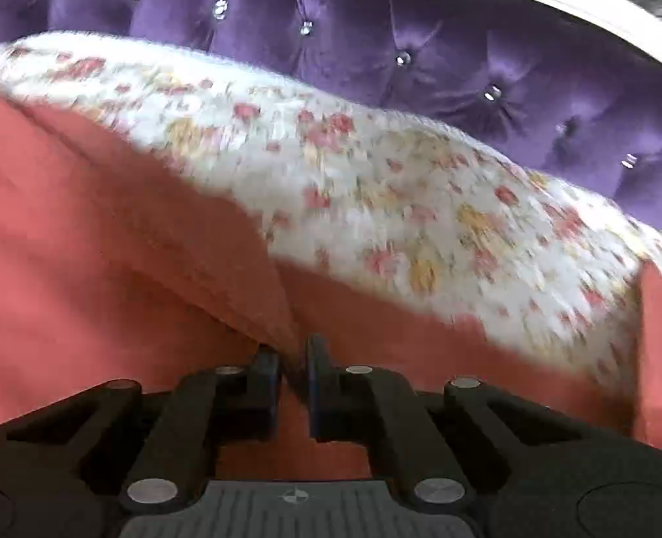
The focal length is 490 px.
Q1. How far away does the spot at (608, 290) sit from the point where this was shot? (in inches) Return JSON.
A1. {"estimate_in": 15.6}

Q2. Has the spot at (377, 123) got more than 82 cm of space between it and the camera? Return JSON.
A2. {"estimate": false}

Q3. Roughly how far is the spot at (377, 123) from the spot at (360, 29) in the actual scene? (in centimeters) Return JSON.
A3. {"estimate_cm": 9.8}

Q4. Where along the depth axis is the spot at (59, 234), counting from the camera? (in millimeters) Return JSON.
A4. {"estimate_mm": 244}

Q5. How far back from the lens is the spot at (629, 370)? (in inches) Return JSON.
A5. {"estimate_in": 13.5}

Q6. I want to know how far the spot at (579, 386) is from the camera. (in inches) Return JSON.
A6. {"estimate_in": 12.6}

